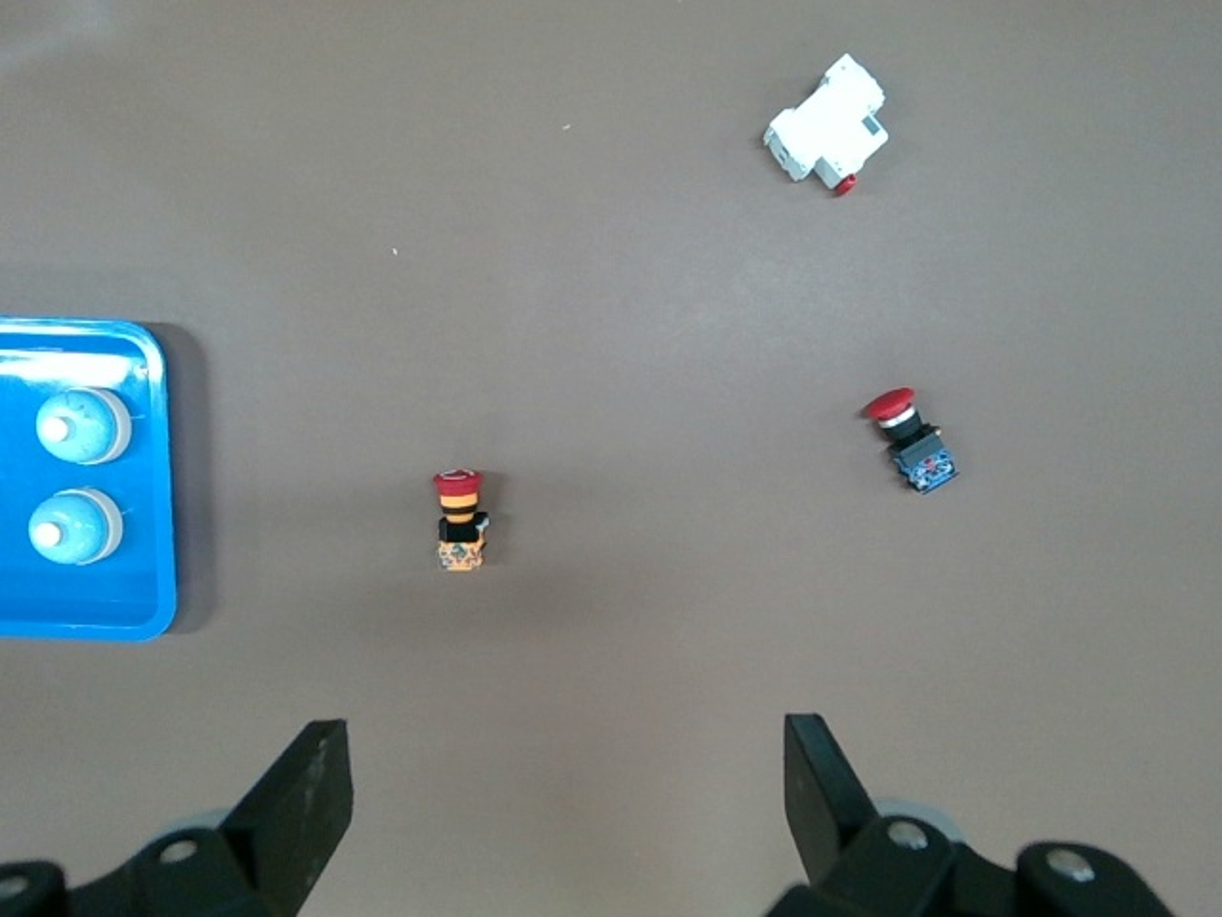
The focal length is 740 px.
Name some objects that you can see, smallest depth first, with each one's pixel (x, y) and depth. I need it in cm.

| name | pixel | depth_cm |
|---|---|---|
| white toy car | [831, 134] | 53.5 |
| toy figure | [917, 449] | 56.7 |
| blue bottle | [75, 425] | 57.6 |
| blue bottle | [83, 526] | 58.5 |
| toy figure | [461, 541] | 58.8 |
| blue tray | [130, 595] | 63.1 |

